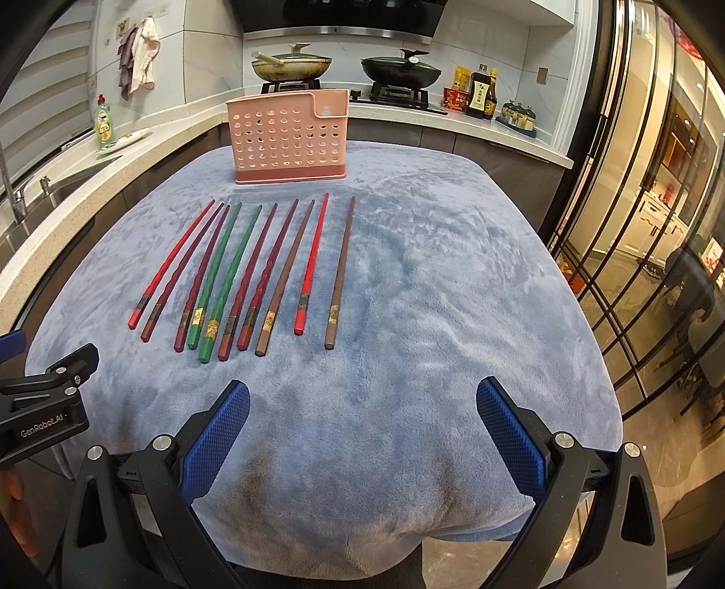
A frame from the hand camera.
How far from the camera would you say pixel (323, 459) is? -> 149 mm.
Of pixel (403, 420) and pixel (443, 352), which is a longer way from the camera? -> Pixel (443, 352).
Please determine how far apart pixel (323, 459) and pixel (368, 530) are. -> 52 mm.
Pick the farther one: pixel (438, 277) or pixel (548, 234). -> Pixel (548, 234).
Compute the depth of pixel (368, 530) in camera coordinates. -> 121 mm.
